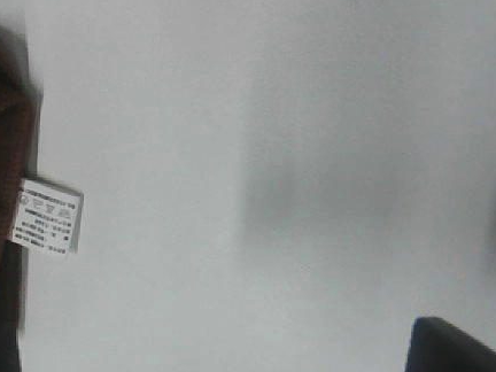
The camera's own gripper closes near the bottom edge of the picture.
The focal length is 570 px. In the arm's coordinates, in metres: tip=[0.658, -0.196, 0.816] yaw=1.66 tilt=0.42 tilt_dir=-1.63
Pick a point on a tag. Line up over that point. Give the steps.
Tag: pixel (46, 218)
Going straight down, the gripper lands at: (295, 253)
Gap right in the image ~ -0.100 m
Gap up in the image ~ -0.003 m
Image right, in the arm's axes = (cos(yaw), sin(yaw)) = (cos(1.66), sin(1.66)) = (-0.089, 0.996)
Image up, in the arm's axes = (-sin(yaw), cos(yaw)) = (-0.996, -0.089)
Move = gap right * image right + gap up * image up = -0.100 * (-0.089, 0.996) + (-0.003) * (-0.996, -0.089) = (0.012, -0.099) m
Goal = tip + move = (0.658, -0.196) + (0.012, -0.099) = (0.670, -0.295) m
Length of the move = sqrt(0.012**2 + (-0.099)**2) = 0.100 m
Already lined up (within 0.02 m)? 0.100 >= 0.02, so no
